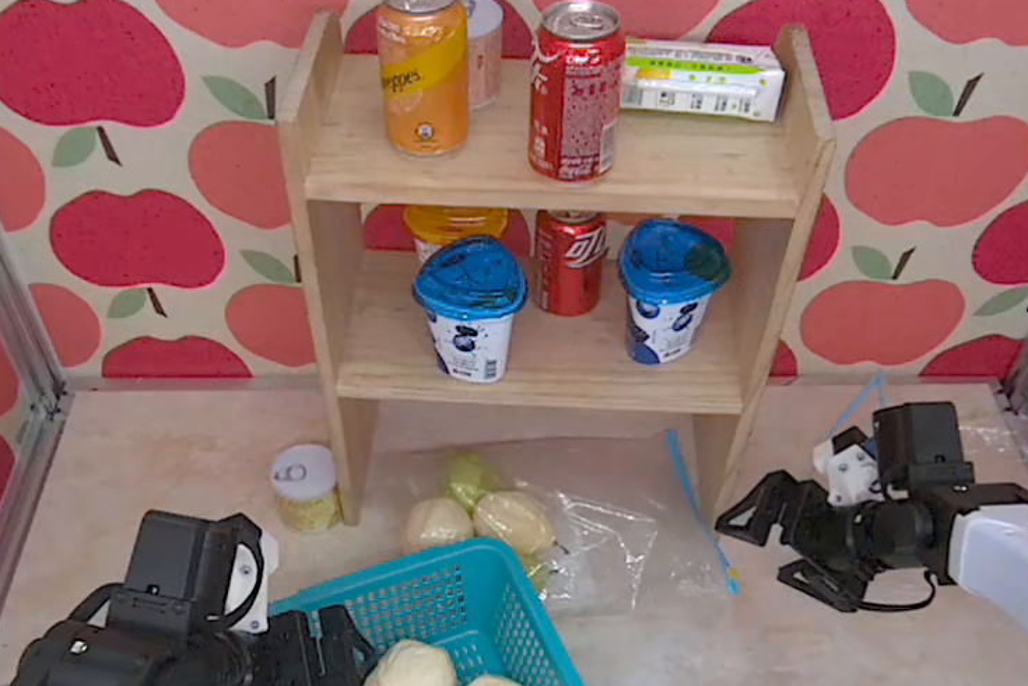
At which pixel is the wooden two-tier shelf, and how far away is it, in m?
(574, 367), 0.955 m
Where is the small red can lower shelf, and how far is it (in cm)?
(567, 249), 92.2 cm
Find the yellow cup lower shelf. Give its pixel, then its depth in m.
(430, 227), 0.932 m
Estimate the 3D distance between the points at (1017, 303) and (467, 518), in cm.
69.3
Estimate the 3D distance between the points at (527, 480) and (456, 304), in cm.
30.8
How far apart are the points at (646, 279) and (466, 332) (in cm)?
16.1
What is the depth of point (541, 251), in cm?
93.6
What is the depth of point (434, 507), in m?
1.016
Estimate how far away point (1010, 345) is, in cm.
123.3
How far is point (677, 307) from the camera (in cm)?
89.7
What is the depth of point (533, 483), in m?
1.128
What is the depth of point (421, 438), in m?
1.183
